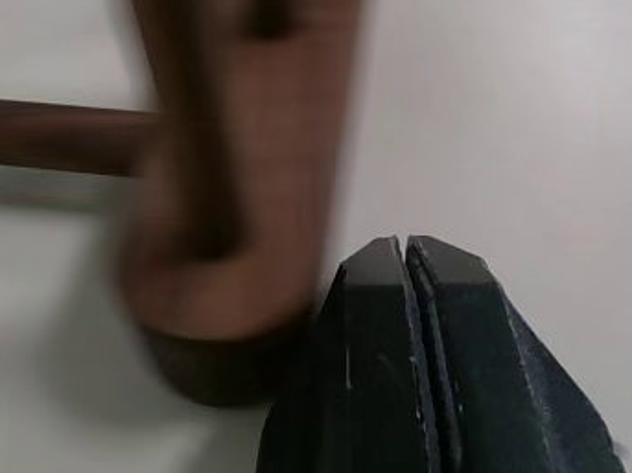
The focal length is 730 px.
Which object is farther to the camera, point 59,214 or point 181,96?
point 59,214

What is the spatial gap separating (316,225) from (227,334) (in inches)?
0.68

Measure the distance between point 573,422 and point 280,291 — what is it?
33 millimetres

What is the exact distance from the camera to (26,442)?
0.090 metres

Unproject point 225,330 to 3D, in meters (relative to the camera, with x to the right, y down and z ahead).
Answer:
(-0.009, 0.010, 0.078)

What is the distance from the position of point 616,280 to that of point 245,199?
0.053m

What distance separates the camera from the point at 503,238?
0.341 ft

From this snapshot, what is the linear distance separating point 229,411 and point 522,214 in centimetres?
5.0

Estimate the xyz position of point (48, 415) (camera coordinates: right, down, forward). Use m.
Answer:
(-0.033, 0.022, 0.092)

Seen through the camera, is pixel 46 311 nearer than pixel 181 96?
No

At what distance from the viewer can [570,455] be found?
62 mm

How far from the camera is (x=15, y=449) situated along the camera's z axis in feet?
0.293

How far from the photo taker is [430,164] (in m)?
0.112

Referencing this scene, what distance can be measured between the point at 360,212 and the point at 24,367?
50 millimetres

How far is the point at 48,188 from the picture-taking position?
11.0 centimetres

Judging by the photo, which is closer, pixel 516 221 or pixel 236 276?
pixel 236 276

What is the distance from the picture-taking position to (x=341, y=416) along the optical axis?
0.214 feet

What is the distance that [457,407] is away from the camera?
2.53 inches

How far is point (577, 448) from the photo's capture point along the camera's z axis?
63 mm

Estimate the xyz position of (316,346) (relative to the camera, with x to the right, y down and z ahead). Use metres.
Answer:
(0.000, 0.012, 0.078)
